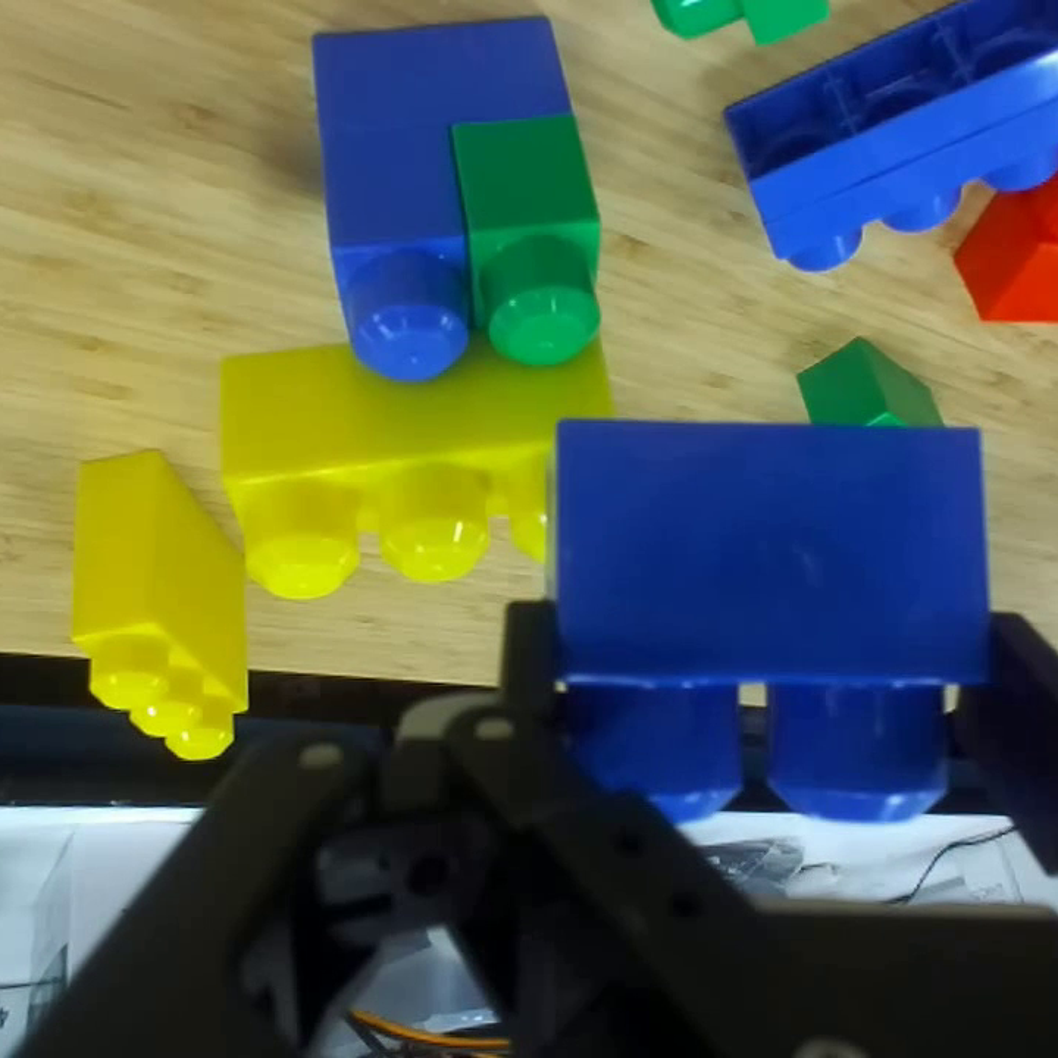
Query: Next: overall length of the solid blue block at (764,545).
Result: Physically, the solid blue block at (764,545) is about 62 millimetres in length.
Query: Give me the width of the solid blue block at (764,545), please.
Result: The width across the solid blue block at (764,545) works out to 38 millimetres.
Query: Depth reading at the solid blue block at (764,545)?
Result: Measured from the camera, the solid blue block at (764,545) is 154 millimetres away.
